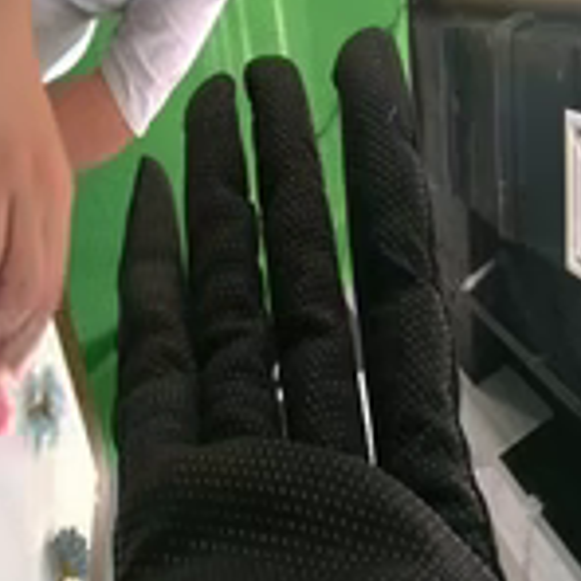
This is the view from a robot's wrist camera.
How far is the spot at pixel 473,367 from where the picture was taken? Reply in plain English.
Looking through the camera, the spot at pixel 473,367 is about 3.489 metres away.

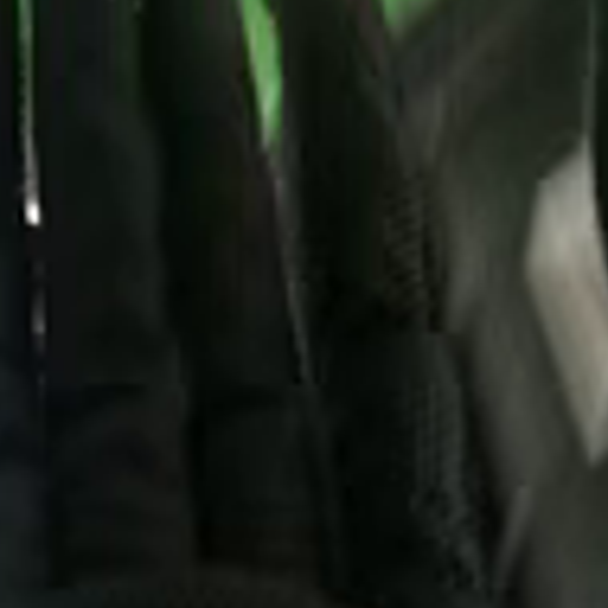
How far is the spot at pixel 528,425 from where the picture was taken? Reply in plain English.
Looking through the camera, the spot at pixel 528,425 is about 2.167 metres away.

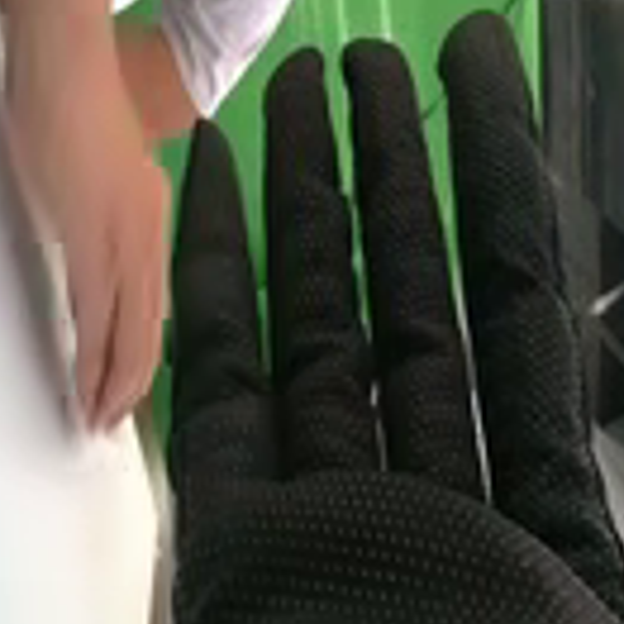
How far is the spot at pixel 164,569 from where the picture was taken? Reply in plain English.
Looking through the camera, the spot at pixel 164,569 is about 0.522 metres away.

